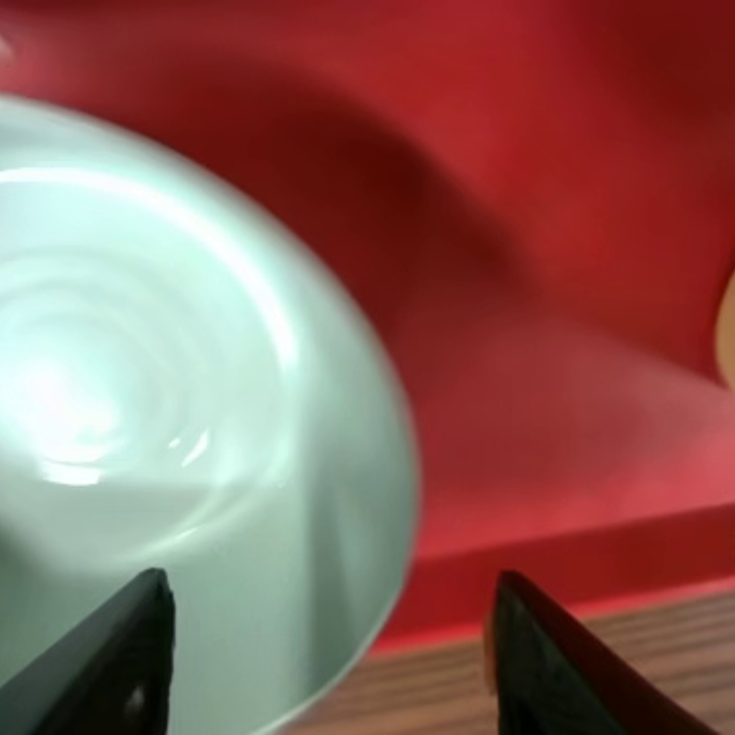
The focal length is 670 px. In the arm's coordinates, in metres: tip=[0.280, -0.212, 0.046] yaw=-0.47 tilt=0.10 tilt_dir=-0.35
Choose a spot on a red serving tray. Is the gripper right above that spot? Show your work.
Red serving tray: pixel (529, 160)
Where the gripper would land: (318, 489)
Offset right in the image ≈ 0.041 m
Offset up in the image ≈ 0.053 m
Image right, in the arm's axes = (cos(yaw), sin(yaw)) = (cos(-0.47), sin(-0.47)) = (0.892, -0.453)
Image up, in the arm's axes = (-sin(yaw), cos(yaw)) = (0.453, 0.892)
Move = offset right * image right + offset up * image up = 0.041 * (0.892, -0.453) + 0.053 * (0.453, 0.892) = (0.061, 0.029) m
Goal = tip + move = (0.280, -0.212) + (0.061, 0.029) = (0.341, -0.183) m
Length of the move = sqrt(0.061^2 + 0.029^2) = 0.068 m
Lined up (within 0.02 m)? 0.068 >= 0.02, so no
